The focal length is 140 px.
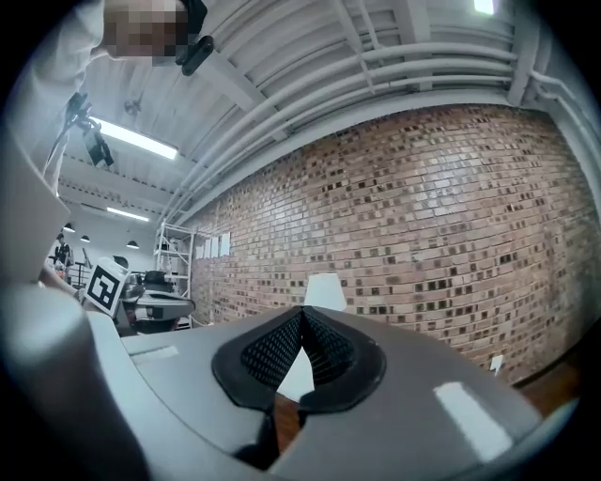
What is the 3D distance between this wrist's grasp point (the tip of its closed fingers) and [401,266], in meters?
0.878

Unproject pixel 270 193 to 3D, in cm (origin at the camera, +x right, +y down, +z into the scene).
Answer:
(-32.3, -45.3, 142.1)

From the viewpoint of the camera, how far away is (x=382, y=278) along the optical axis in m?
0.778

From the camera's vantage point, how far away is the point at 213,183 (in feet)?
7.437

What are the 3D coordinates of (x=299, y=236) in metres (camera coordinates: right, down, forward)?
(-0.023, -0.009, 1.142)

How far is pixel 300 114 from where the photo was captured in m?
1.209

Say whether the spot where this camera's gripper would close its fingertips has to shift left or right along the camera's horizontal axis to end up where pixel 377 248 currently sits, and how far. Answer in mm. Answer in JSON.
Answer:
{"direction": "right", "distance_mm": 485}

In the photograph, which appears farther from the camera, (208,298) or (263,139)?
(208,298)

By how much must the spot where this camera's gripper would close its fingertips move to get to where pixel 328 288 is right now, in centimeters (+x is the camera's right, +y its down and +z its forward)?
(13.1, 19.0, 53.1)

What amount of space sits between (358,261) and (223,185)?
7.561ft

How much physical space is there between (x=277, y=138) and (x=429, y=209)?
5.614 feet

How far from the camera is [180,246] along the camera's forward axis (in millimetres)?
2579

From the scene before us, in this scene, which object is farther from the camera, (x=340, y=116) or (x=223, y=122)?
(x=223, y=122)

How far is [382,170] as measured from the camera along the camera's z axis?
0.889m

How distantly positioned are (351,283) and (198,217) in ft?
9.672

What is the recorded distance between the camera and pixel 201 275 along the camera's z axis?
6.375 ft

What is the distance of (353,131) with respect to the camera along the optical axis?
3.503 feet

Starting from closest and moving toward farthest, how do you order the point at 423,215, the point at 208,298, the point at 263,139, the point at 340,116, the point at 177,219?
the point at 423,215 → the point at 340,116 → the point at 263,139 → the point at 208,298 → the point at 177,219

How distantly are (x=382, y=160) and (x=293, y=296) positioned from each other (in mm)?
1252

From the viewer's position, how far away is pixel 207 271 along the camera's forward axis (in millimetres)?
1856

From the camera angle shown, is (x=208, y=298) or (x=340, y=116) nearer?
(x=340, y=116)

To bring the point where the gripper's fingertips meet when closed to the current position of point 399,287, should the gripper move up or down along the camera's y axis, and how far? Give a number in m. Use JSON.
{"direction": "down", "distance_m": 0.247}

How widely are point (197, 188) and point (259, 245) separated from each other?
1.858 meters

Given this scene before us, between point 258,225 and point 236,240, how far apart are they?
40.0 cm

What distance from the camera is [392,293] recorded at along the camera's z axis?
73.1cm

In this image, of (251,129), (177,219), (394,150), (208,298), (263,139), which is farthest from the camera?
(177,219)

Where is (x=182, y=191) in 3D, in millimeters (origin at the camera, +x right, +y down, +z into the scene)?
(-2377, -921, 2254)
